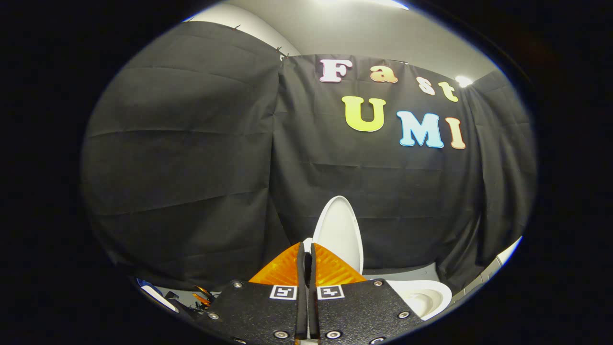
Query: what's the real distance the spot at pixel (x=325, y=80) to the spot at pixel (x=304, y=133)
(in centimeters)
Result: ~54.5 centimeters.
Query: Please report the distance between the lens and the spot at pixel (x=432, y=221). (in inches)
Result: ~34.5 inches.
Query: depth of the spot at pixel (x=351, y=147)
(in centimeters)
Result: ~96.2 centimeters.
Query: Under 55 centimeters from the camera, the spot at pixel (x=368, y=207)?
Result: No.
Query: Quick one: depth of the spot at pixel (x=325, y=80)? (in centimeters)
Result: ~98.0 centimeters.
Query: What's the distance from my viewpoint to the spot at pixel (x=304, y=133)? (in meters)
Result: ~0.992 meters.
